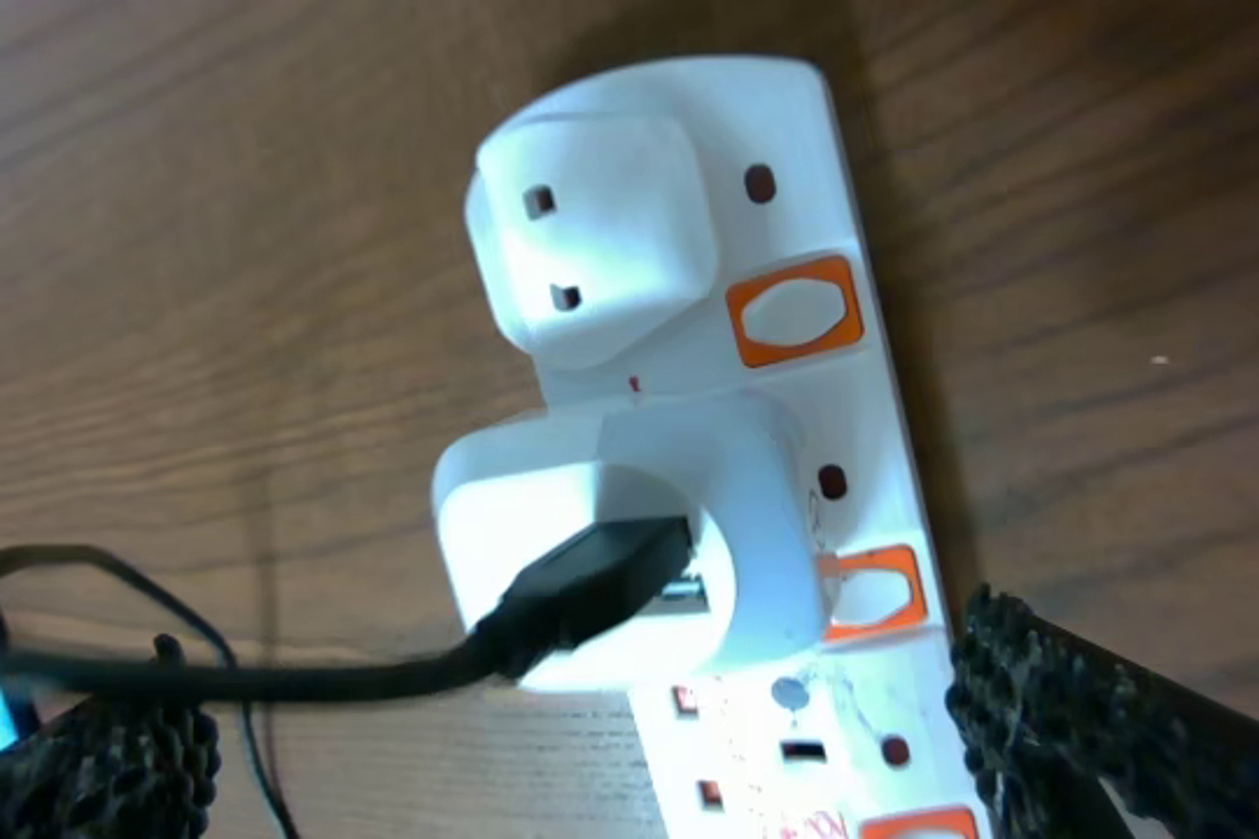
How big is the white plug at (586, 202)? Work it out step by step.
Real size ≈ 4.4 cm
Endpoints: (568, 116), (619, 353)
Size in pixels = √((619 - 568)² + (353 - 116)²) = 242 px
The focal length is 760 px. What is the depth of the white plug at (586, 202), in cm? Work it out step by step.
Distance from the camera = focal length × real size / size in pixels = 760 × 4.4 / 242 = 13.8 cm
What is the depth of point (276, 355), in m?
0.223
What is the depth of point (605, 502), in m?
0.117
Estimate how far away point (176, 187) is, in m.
0.225
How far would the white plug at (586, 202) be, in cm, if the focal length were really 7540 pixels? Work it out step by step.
Distance from the camera = focal length × real size / size in pixels = 7540 × 4.4 / 242 = 137.1 cm
